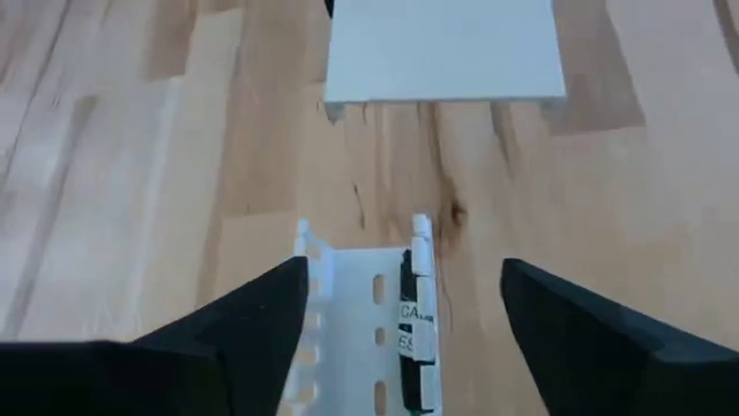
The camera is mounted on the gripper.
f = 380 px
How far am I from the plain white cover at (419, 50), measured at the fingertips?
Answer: 2.4in in a straight line.
